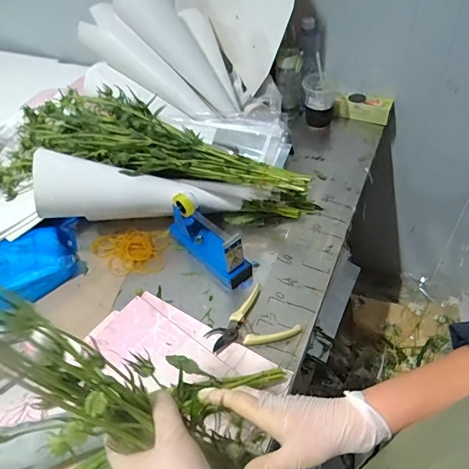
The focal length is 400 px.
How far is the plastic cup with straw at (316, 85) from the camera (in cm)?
101.7
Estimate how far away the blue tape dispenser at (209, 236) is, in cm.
79.6
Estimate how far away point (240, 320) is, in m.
0.733
